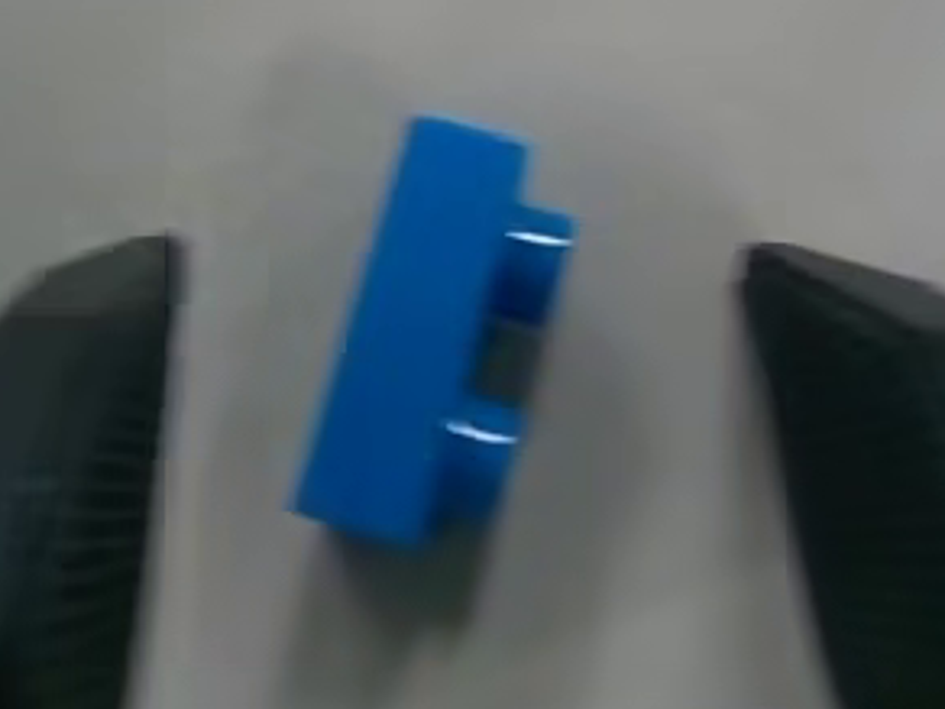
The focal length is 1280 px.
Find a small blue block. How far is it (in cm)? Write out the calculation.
Location: (438, 331)
Opposite edges: (382, 543), (507, 138)
Size in the image = sqrt((507 - 382)^2 + (543 - 138)^2) = 424 px
Real size: about 3.2 cm
Depth = focal length * real size / size in the image = 1280 * 3.2 / 424 = 9.7 cm
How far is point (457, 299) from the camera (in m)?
0.096
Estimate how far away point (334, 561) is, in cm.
10.7
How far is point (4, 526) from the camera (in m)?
0.064
